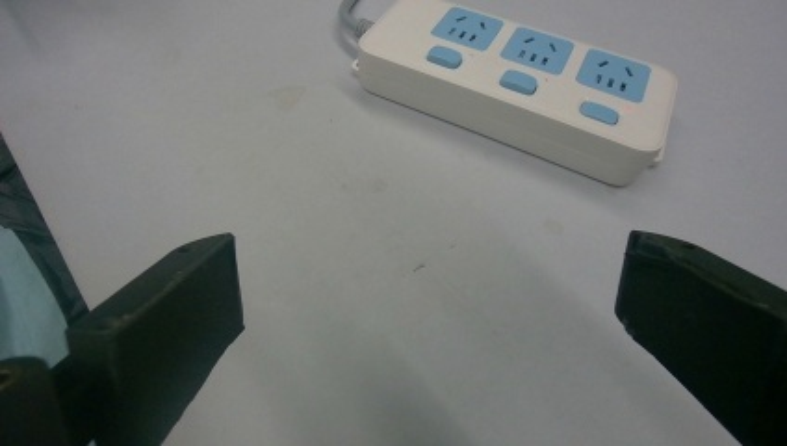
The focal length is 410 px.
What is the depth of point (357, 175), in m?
0.21
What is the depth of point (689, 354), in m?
0.08
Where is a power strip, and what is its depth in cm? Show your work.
Position in the image: (568, 101)
Edge pixels: (361, 40), (664, 134)
Size in pixels = √((664 - 361)² + (134 - 40)²) = 317 px
True size ≈ 16.2 cm
Distance = focal length · true size / size in pixels = 410 · 16.2 / 317 = 21.0 cm
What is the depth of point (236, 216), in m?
0.20
